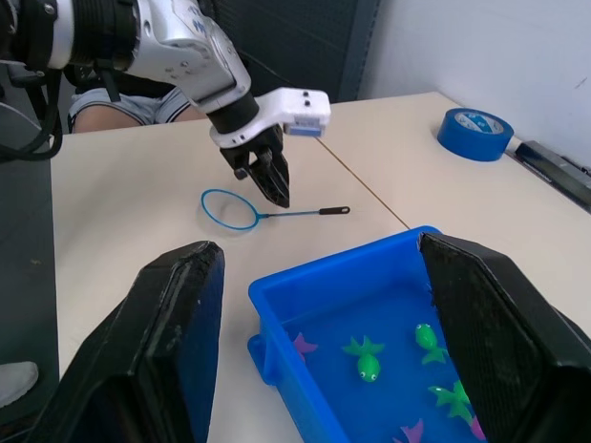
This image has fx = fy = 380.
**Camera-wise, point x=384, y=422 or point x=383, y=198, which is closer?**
point x=384, y=422

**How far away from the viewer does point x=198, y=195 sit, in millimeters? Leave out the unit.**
461

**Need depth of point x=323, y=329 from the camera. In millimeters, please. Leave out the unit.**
337

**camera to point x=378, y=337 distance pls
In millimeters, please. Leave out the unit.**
335

